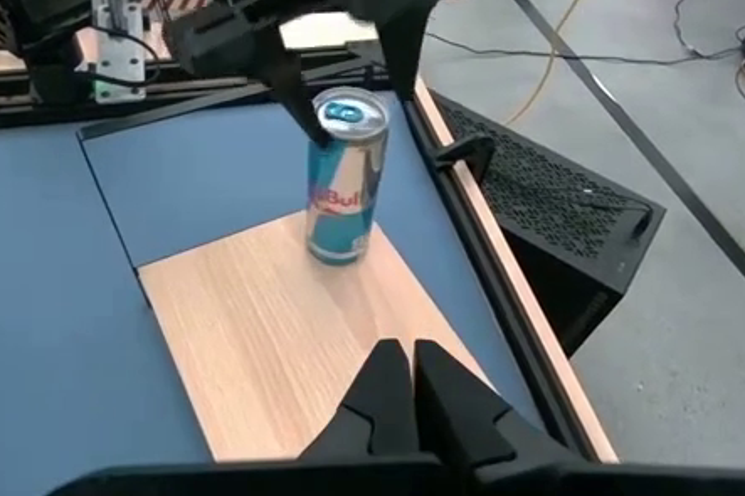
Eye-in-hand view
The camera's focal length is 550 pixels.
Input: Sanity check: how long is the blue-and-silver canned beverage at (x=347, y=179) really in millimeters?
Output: It's 130 mm long.
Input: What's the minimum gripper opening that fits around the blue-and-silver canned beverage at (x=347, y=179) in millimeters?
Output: Maybe 48 mm.
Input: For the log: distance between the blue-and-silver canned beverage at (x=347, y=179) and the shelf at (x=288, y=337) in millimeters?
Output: ~126 mm
